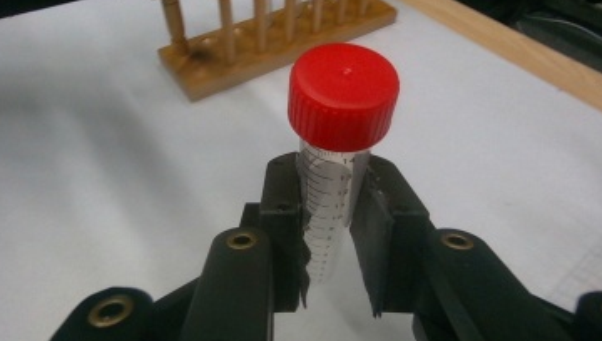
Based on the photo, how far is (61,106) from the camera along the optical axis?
291 mm

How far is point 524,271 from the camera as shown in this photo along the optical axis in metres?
0.222

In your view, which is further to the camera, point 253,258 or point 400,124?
point 400,124

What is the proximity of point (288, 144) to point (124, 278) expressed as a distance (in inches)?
5.59

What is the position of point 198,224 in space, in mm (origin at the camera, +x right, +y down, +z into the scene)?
(-66, 35, 231)

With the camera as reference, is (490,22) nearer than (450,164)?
No

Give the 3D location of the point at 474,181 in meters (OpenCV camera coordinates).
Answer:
(0.124, 0.008, 0.263)

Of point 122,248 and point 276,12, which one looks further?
point 276,12

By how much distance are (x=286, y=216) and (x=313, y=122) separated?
0.066 ft

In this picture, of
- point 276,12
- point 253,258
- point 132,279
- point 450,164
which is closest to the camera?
point 253,258

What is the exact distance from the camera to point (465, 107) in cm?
31.1

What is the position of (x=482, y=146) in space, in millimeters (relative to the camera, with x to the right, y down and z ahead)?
(141, -19, 285)

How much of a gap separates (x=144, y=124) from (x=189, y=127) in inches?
1.42

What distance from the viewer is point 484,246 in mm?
70

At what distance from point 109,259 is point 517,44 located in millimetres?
456

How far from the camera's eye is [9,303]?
0.195m

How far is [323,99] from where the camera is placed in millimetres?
66

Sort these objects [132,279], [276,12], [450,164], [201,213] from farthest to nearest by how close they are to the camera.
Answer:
[276,12] → [450,164] → [201,213] → [132,279]

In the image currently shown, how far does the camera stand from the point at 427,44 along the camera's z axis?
36.9cm

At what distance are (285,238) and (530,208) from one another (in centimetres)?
23.7

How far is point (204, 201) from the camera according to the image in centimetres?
24.2

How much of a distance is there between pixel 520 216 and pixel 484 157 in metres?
0.052

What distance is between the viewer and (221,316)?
5.3cm
